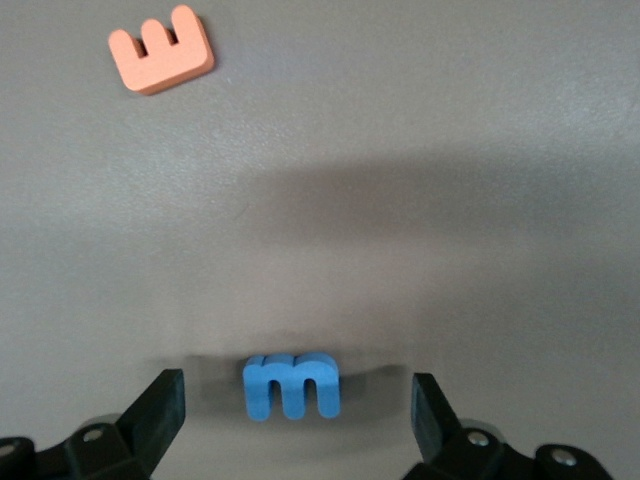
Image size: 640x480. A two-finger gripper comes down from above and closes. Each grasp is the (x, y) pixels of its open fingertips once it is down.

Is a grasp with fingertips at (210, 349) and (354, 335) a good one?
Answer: No

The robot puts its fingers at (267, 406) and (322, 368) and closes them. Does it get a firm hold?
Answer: No

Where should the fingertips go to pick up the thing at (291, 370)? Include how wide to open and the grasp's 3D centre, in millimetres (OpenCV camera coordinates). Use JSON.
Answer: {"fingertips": [[289, 327], [298, 435]], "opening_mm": 47, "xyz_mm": [-11, 55, 154]}

